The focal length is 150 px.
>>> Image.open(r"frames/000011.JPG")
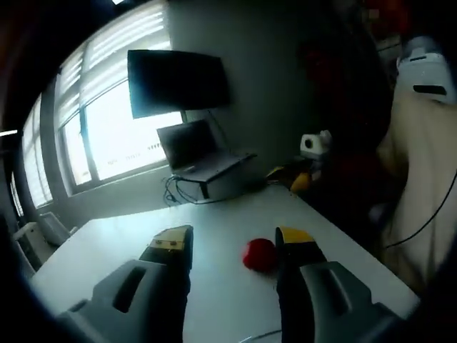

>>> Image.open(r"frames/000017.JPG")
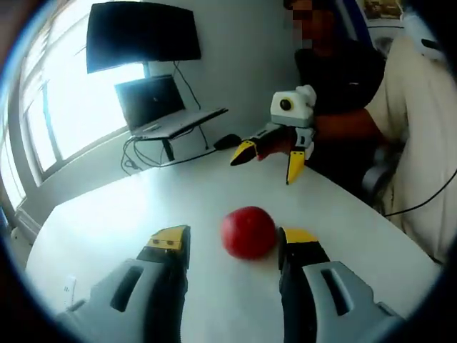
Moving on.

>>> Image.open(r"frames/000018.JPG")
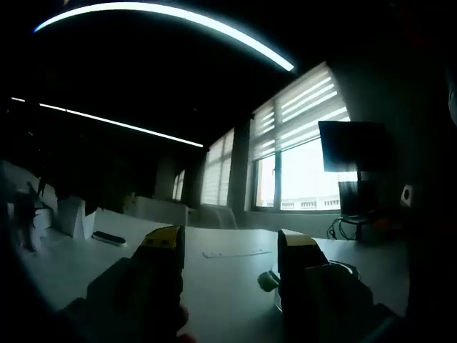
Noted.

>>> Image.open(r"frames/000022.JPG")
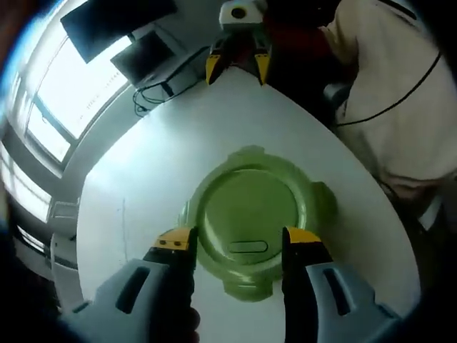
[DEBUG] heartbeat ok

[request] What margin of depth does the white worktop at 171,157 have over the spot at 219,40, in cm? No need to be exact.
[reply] Approx. 18 cm
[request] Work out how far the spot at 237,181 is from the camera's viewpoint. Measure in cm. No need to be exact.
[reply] Approx. 20 cm
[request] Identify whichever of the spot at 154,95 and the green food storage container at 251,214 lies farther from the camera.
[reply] The spot at 154,95
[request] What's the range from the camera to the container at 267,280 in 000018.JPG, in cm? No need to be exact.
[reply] Approx. 17 cm
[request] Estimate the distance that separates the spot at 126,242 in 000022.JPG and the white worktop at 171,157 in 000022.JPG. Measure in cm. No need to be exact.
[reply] Approx. 27 cm
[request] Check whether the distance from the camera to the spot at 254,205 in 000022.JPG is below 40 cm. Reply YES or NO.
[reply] YES
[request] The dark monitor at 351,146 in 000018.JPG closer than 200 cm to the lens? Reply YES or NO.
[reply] YES
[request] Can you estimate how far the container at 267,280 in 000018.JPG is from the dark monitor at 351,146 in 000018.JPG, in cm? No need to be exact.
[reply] Approx. 100 cm
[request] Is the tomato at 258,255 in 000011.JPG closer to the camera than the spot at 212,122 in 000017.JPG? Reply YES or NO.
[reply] YES
